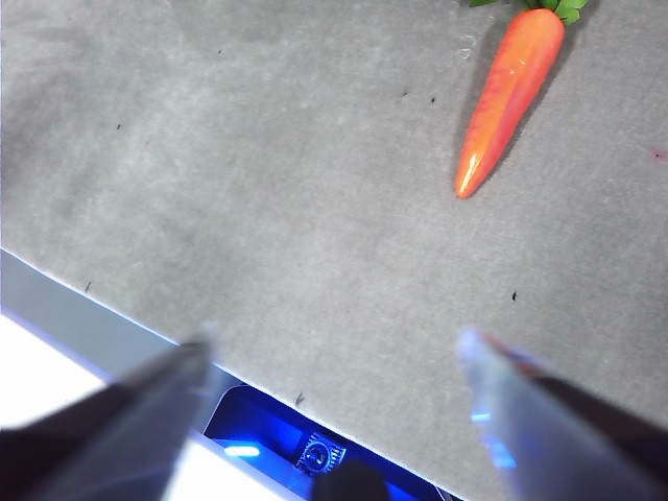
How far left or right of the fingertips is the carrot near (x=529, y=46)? 12.8 cm to the right
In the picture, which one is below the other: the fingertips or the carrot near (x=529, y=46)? the fingertips
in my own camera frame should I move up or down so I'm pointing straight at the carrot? up
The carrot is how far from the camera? about 32.3 cm
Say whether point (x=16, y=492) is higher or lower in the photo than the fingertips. lower
